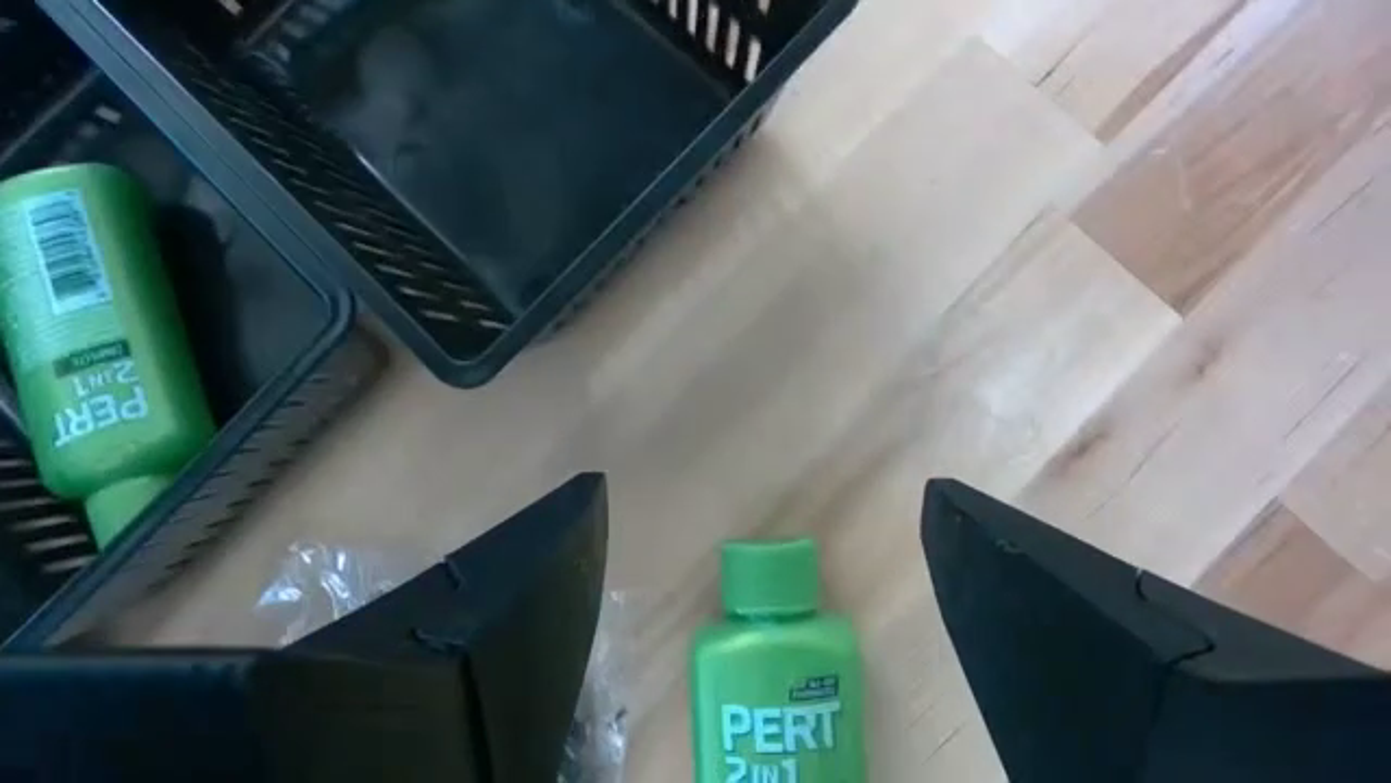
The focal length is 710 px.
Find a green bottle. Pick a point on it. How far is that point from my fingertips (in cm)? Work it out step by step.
Where the fingertips would meet: pixel (765, 521), depth ≈ 11.0 cm
Green bottle: pixel (774, 660), depth ≈ 14.9 cm
Ahead = object depth − fingertip depth = 14.9 − 11.0 = 3.9 cm
Right of the fingertips ≈ 0.6 cm
Down from the fingertips ≈ 3.6 cm
Total distance = √(ahead² + right² + down²) = √(3.9² + 0.6² + 3.6²) = 5.3 cm
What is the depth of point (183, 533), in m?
0.15
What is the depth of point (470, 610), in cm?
6.6
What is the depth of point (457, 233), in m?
0.19
